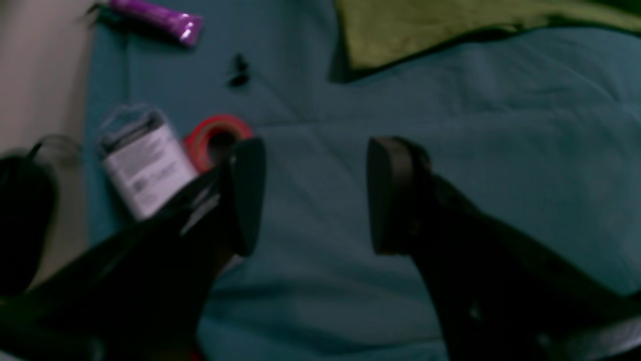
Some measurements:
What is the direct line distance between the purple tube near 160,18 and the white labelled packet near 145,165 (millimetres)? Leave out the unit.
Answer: 123
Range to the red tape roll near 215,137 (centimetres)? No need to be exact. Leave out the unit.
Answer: 22
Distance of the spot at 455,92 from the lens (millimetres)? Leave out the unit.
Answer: 229
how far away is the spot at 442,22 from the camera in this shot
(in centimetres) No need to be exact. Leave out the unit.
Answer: 23
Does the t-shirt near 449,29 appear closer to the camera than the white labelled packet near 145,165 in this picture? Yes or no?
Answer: no
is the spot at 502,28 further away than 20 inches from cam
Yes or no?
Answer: no
